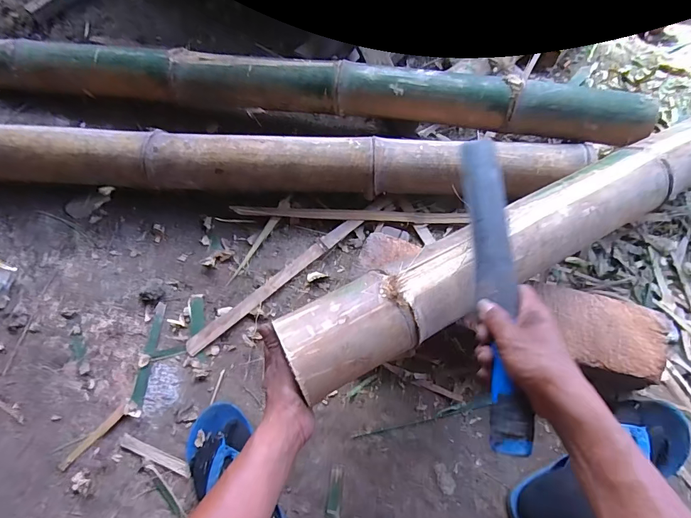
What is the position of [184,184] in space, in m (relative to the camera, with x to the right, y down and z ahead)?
(-0.298, -0.138, 0.733)

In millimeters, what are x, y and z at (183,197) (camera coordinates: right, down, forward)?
(-314, -119, 769)

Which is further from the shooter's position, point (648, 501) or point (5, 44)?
point (5, 44)

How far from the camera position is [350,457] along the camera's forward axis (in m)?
0.603

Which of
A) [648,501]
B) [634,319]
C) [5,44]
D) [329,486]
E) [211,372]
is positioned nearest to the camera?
[648,501]

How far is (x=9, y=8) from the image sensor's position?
3.664 ft

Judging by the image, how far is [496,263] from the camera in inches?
16.82

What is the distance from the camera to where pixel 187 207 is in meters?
0.770

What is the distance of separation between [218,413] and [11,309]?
1.382 ft

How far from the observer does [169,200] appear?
773mm

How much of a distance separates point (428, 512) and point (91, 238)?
2.490 feet

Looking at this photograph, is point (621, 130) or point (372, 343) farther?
point (621, 130)

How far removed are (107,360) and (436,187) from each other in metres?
0.635

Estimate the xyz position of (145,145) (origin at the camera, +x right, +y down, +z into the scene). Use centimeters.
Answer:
(-35.6, -20.2, 70.6)

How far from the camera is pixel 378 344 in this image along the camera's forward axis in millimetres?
440

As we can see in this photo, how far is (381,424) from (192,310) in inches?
14.93

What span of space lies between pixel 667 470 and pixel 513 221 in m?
0.413

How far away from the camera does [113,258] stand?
29.30 inches

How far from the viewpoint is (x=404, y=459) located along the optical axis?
0.590m

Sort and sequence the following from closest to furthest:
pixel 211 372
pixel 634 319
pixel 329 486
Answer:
pixel 634 319, pixel 329 486, pixel 211 372

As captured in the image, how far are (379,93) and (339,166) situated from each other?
0.549 ft

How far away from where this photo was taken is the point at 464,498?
562mm

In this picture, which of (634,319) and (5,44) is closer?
(634,319)
